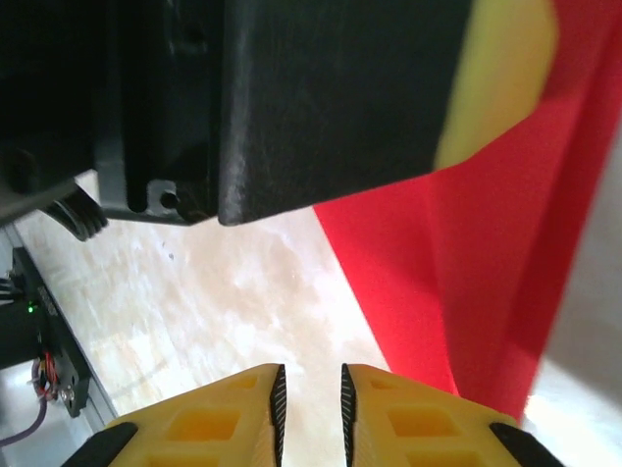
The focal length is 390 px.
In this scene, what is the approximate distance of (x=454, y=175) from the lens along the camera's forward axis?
109mm

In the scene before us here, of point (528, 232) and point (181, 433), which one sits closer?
point (181, 433)

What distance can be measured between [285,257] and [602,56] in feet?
0.38

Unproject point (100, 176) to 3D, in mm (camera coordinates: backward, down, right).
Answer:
(-63, -9, -35)

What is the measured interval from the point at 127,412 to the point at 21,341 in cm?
15.1

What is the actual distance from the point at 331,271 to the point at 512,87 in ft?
0.30

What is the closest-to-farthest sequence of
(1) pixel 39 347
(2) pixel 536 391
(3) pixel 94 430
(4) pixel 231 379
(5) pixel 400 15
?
1. (5) pixel 400 15
2. (4) pixel 231 379
3. (2) pixel 536 391
4. (3) pixel 94 430
5. (1) pixel 39 347

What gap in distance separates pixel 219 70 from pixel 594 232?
0.293ft

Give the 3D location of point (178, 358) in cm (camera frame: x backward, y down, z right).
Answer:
(-23.0, 7.5, -8.0)

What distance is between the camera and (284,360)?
167mm

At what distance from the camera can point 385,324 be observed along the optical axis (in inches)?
5.15

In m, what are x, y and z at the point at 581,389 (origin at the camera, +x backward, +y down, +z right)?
(-0.095, 0.039, 0.068)

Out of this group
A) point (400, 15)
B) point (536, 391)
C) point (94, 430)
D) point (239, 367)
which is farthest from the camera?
point (94, 430)

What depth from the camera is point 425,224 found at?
0.383ft

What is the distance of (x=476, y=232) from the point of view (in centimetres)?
10.7

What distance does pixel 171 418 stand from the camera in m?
0.07

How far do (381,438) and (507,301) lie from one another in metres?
0.06

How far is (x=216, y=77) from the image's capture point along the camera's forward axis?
61 millimetres

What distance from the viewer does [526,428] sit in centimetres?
10.5

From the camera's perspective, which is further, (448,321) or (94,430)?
(94,430)

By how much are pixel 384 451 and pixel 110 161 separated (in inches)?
2.44

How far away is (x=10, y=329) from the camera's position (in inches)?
14.11

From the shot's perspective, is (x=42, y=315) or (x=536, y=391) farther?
(x=42, y=315)
